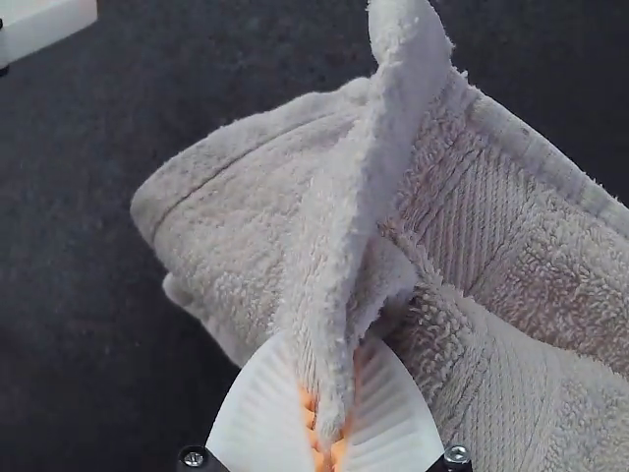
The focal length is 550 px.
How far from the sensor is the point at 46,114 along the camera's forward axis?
12.05 inches

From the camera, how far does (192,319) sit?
0.721ft

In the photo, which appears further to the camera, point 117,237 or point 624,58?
point 117,237

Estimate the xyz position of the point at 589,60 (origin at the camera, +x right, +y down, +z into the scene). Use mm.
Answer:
(113, -79, 189)

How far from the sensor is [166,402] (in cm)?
21.4

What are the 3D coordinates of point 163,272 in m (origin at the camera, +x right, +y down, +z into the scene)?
(-0.070, 0.011, 0.232)

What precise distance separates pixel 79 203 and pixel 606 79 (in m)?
0.269

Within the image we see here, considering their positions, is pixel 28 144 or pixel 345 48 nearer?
pixel 345 48

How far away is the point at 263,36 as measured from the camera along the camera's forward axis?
0.253 m

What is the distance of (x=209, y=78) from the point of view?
0.257 m

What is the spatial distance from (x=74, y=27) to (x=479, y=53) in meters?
0.163

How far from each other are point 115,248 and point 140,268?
22mm

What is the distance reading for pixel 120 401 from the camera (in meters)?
0.223

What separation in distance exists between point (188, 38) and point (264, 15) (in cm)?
4.8

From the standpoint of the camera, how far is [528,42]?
0.202 meters

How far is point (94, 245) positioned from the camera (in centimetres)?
25.5

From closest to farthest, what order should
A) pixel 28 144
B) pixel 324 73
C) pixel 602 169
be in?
pixel 602 169
pixel 324 73
pixel 28 144

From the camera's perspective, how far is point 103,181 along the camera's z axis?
26.6 cm

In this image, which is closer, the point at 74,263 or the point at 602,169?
the point at 602,169

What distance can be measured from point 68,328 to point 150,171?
9.2 centimetres

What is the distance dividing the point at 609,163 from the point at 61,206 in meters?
0.276

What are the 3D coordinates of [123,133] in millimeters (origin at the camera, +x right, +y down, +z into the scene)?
(-108, -62, 271)

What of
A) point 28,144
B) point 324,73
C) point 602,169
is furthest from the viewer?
point 28,144
